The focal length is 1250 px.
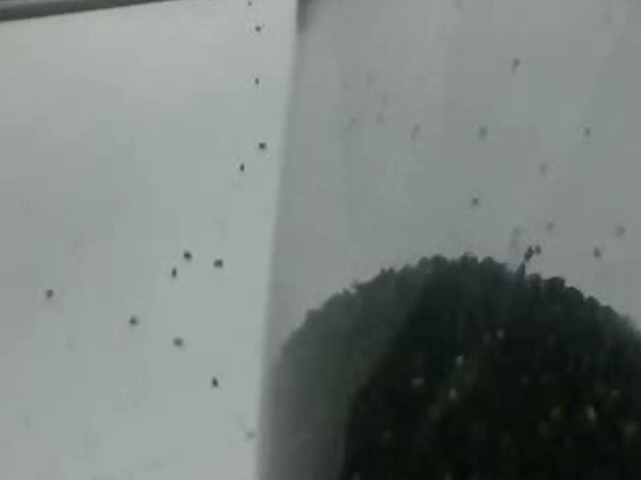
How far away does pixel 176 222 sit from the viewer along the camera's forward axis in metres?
0.466

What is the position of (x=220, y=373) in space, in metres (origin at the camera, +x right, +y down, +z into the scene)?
(-0.032, 0.043, 0.402)

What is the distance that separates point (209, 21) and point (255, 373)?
0.789ft

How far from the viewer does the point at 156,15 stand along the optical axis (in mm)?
594

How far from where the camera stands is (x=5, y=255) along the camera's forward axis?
17.53 inches

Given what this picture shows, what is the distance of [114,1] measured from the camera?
742mm

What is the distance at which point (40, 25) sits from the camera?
22.85 inches

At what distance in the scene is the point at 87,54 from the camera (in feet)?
1.843

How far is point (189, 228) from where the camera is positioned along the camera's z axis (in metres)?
0.463

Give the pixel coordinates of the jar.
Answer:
(542, 305)

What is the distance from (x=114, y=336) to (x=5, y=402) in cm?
4.5

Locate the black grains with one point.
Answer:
[499, 427]

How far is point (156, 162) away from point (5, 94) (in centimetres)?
8.4

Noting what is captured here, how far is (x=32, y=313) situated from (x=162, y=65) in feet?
0.568

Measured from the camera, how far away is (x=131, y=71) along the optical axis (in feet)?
1.811

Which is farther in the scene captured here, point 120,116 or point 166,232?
point 120,116

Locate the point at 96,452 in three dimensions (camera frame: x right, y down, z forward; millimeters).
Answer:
(-68, 64, 372)
